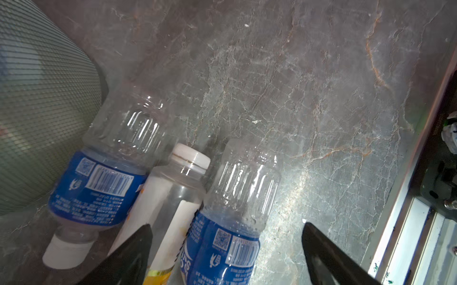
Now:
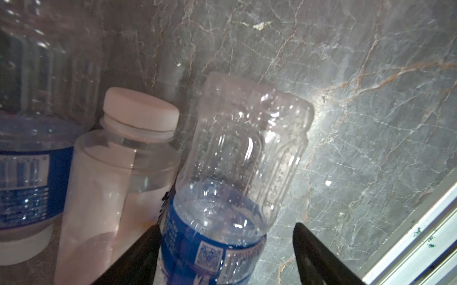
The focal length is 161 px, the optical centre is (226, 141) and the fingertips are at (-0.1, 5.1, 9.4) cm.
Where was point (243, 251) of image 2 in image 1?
[243, 239]
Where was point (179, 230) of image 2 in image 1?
[204, 223]
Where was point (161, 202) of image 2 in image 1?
[193, 215]
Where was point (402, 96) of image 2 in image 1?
[336, 164]
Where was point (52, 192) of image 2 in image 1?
[124, 202]
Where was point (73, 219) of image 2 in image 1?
[137, 220]
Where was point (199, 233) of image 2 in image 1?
[217, 223]
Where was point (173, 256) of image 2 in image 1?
[197, 244]
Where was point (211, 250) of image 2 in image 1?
[224, 233]
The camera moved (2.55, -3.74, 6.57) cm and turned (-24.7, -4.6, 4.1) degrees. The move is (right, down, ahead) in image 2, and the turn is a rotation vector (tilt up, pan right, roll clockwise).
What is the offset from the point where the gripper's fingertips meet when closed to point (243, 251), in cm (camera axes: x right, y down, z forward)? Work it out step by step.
Match in image 1: (243, 239)
Lens distortion: small
With the camera's turn undone = (243, 239) rotated by (24.7, 4.6, -4.1) degrees = (257, 159)
Parallax in y = 159 - 251 = -92 px
Pixels from centre = 159 - 141 = 18 px
Depth = (focal length * move down - pixels from centre * move ahead) / parallax = (161 * (-3.74) - 18 * 6.57) / (-92) = (-602.14 - 118.26) / (-92) = -720.4 / (-92) = 7.8 cm
Right of the camera ≈ 0.8 cm
Down from the camera ≈ 5.0 cm
Offset = (right, down, depth) - fingertips = (0.8, 5.0, 7.8) - (-0.1, 5.1, 9.4) = (0.9, -0.1, -1.6) cm
Would closing now pinch that exact spot? yes
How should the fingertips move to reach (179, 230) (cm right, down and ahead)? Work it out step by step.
Match in image 1: (204, 223)
Lens distortion: small
With the camera's turn undone = (204, 223) rotated by (24.7, 4.6, -4.1) degrees = (222, 148)
Parallax in y = 148 - 230 = -82 px
Pixels from centre = 148 - 141 = 7 px
Depth = (focal length * move down - pixels from centre * move ahead) / parallax = (161 * (-3.74) - 7 * 6.57) / (-82) = (-602.14 - 45.99) / (-82) = -648.13 / (-82) = 7.9 cm
Right of the camera ≈ -2.3 cm
Down from the camera ≈ 4.1 cm
Offset = (right, down, depth) - fingertips = (-2.3, 4.1, 7.9) - (-0.1, 5.1, 9.4) = (-2.2, -1.0, -1.5) cm
Would closing now pinch that exact spot? maybe
